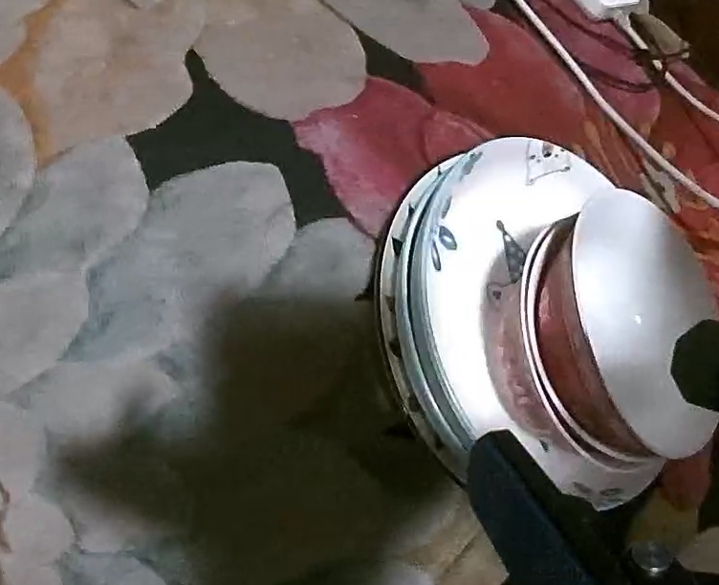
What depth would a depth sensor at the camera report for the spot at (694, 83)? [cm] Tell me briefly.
53.1 centimetres.
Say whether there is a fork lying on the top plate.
No, there is no fork.
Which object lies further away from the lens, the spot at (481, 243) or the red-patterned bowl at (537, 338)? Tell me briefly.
I think the spot at (481, 243).
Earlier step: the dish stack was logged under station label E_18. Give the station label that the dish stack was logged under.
E_18
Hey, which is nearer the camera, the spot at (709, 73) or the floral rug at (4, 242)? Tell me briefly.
Should be the floral rug at (4, 242).
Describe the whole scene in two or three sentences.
A stack of plates with bowls on top sits on a surface covered in a large floral pattern of grey, red and orange. Dark gripper parts reach in from the lower right, and a shadow falls across the pattern to the left of the dishes. White cables run across the upper right corner.
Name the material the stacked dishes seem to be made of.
Glazed ceramic, by the look of it
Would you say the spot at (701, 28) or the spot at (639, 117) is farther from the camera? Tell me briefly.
Farther: the spot at (701, 28)
